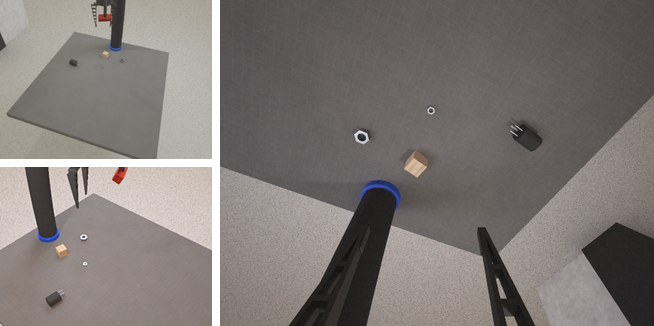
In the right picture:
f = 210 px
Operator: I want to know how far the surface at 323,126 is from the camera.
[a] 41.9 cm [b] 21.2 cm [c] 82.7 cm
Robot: a
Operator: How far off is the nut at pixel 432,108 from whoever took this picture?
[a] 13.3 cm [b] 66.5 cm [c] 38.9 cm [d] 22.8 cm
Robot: c
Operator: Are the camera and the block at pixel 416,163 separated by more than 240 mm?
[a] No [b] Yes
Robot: b
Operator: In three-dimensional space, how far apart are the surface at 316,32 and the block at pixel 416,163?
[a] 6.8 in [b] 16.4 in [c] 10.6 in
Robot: c
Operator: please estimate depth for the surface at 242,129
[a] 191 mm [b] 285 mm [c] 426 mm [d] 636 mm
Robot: c
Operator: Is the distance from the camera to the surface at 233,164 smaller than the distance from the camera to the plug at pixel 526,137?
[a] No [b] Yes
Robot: a
